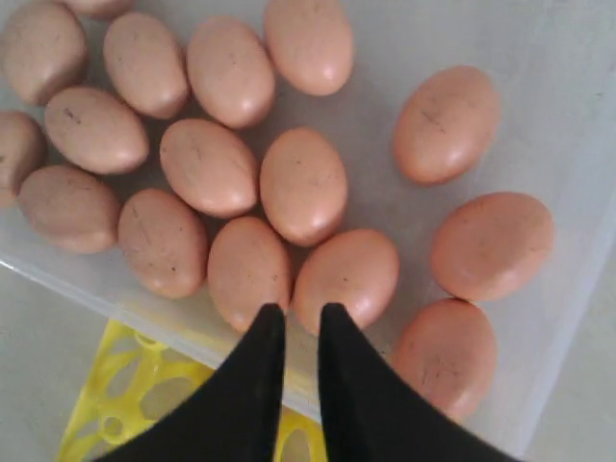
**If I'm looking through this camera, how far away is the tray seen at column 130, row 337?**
Roughly 24.0 cm from the viewpoint.

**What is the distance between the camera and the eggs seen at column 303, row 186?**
Somewhere near 20.9 cm.

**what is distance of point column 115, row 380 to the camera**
Maybe 23.8 cm.

